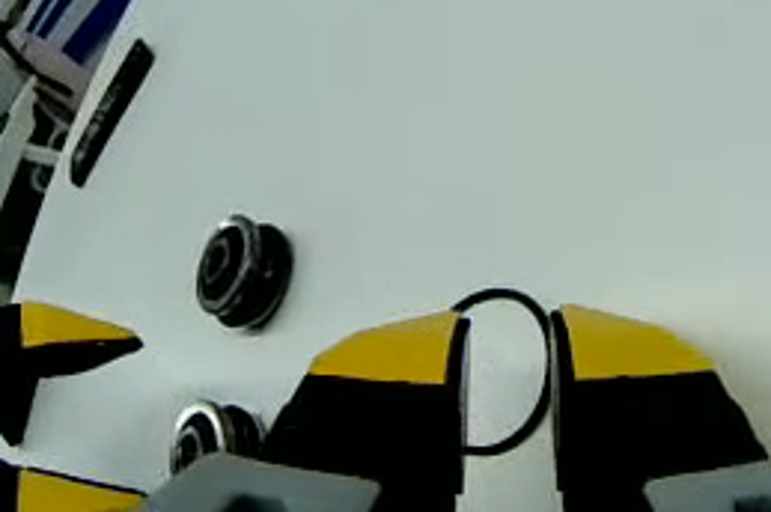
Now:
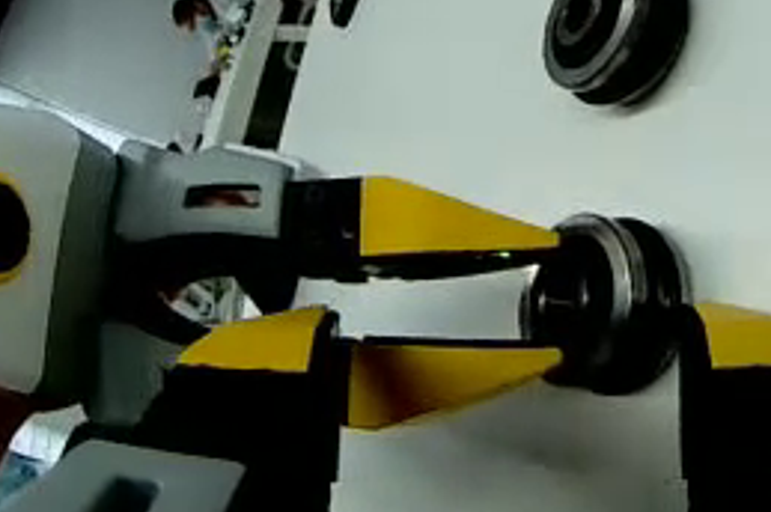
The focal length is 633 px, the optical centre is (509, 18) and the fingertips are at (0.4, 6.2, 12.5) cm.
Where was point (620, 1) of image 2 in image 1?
[241, 260]
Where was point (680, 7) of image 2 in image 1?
[283, 266]
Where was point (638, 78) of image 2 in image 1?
[251, 314]
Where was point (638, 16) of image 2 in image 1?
[250, 274]
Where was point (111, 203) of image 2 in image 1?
out of view
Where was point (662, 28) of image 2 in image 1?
[266, 283]
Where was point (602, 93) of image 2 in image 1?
[228, 319]
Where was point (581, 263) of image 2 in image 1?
[199, 432]
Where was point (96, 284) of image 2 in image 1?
out of view
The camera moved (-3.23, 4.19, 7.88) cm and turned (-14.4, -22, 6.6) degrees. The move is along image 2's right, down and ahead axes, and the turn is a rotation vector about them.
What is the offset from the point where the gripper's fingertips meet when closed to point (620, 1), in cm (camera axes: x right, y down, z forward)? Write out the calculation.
Same point in image 1: (241, 260)
Lens distortion: too large to triangulate
Depth by eye ≈ 16.0 cm
Right of the camera = (x - centre x) · depth / focal length = (620 - 509) · 16.0 / 633 = 2.8 cm
Down from the camera = (y - centre y) · depth / focal length = (1 - 18) · 16.0 / 633 = -0.4 cm
From the fingertips = (right, down, depth) - fingertips = (2.8, -0.4, 16.0) - (0.4, 6.2, 12.5) = (2.4, -6.6, 3.5) cm
Would closing now pinch that exact spot? no
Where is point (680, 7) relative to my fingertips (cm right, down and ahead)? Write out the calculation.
Same point in image 1: (283, 266)
Lens distortion: too large to triangulate
Depth by eye ≈ 16.1 cm
Right of the camera ≈ 4.5 cm
Down from the camera ≈ -0.3 cm
From the fingertips = (right, down, depth) - fingertips = (4.5, -0.3, 16.1) - (0.4, 6.2, 12.5) = (4.1, -6.5, 3.6) cm
Would closing now pinch that exact spot? no
